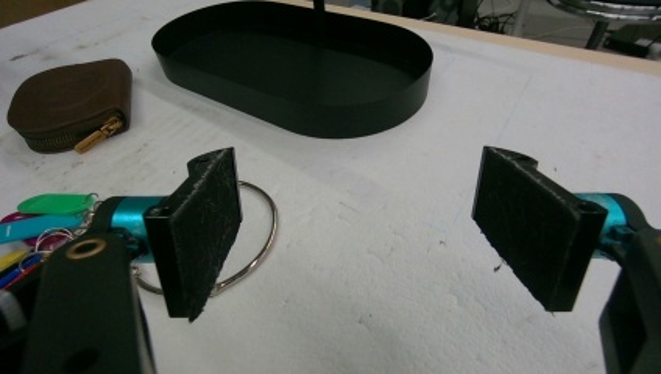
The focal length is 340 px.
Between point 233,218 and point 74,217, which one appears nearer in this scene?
point 233,218

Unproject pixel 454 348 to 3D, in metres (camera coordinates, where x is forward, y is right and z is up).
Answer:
(0.147, 0.055, -0.070)

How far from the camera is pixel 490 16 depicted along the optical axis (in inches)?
69.94

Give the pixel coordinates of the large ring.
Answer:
(250, 240)

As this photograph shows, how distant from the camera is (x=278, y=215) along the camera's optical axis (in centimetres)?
20.7

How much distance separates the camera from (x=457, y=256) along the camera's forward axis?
0.178 meters

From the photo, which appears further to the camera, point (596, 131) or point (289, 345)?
point (596, 131)

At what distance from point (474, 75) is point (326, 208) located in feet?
0.658

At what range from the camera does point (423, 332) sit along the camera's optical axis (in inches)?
6.02

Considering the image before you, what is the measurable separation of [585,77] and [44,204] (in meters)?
0.428

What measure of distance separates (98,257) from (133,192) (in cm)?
19.2

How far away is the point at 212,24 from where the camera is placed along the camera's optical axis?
1.333ft

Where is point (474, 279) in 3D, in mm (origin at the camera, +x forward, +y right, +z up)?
(169, 73, -46)

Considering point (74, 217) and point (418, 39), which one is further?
point (418, 39)

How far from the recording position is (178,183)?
0.766 feet

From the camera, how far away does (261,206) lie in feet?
0.699

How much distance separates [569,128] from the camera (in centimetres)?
24.4

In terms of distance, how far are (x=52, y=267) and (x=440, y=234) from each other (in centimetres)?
17.0
